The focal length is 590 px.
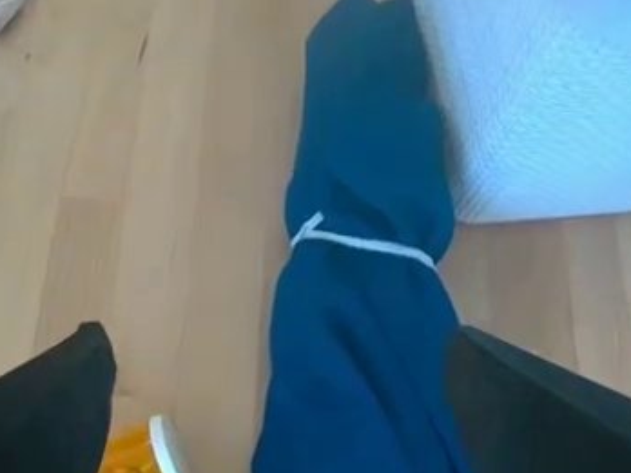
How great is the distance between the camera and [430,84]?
1.223ft

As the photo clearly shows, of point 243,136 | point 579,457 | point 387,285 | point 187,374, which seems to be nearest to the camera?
point 579,457

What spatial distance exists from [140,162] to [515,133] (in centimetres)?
23.9

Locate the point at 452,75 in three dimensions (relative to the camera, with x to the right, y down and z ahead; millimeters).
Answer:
(71, -87, 336)

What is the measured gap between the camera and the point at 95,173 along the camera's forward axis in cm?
39.2

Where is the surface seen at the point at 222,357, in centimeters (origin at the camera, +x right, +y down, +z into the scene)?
(-5.8, 7.5, 35.5)

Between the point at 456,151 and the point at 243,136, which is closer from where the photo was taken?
the point at 456,151

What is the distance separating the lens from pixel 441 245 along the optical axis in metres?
0.322

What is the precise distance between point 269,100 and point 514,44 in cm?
20.2

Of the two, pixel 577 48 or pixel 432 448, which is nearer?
pixel 577 48

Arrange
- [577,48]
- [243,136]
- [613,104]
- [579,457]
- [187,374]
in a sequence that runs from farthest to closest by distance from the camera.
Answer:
1. [243,136]
2. [187,374]
3. [613,104]
4. [577,48]
5. [579,457]

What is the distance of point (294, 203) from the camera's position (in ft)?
1.127

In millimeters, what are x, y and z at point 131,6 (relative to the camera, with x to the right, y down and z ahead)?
(-143, -178, 444)

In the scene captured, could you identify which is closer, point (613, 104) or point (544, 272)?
point (613, 104)

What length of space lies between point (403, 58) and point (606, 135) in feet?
0.391

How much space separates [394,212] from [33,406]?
0.808 ft

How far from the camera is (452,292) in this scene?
0.381m

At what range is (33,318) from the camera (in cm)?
35.2

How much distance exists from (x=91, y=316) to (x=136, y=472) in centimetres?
10.1

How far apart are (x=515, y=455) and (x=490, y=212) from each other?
30.0 centimetres

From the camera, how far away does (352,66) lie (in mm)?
351

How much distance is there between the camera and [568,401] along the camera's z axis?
0.081 meters

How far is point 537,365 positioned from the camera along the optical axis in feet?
0.310
